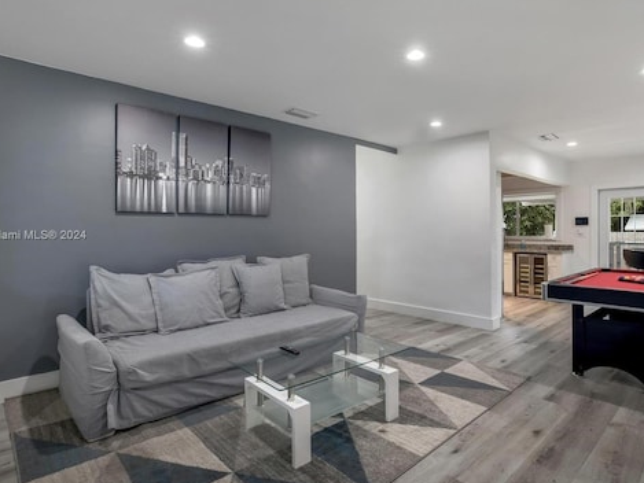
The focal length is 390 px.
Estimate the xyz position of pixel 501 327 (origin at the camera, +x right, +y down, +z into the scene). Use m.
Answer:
(2.38, 1.13, 4.98)

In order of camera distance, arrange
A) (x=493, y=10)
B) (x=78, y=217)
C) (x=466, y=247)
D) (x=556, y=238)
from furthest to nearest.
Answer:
1. (x=556, y=238)
2. (x=466, y=247)
3. (x=78, y=217)
4. (x=493, y=10)

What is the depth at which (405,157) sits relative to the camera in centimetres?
579

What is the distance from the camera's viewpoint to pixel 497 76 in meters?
3.13

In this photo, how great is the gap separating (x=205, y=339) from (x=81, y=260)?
1.32m

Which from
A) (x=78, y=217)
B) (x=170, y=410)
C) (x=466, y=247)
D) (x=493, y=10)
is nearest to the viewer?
(x=493, y=10)

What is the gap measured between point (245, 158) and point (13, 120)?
1896mm

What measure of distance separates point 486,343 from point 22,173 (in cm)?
461

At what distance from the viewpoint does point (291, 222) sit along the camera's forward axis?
15.6 feet

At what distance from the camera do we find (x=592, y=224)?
6.53 meters

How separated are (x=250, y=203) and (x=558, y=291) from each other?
3116 mm

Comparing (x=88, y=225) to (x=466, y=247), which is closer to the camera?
(x=88, y=225)

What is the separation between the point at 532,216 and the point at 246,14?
7139 millimetres

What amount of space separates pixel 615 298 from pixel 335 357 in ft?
7.06

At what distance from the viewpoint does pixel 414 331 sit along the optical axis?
4.89m

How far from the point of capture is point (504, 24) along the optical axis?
235cm

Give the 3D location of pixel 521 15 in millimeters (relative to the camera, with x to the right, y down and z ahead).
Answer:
(1208, -1366, 2256)

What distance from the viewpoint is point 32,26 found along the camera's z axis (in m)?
2.63

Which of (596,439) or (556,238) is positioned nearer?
(596,439)

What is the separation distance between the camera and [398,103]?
3.90m

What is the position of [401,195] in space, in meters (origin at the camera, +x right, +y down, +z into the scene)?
(1.23, -0.70, 5.85)

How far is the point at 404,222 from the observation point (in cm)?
581
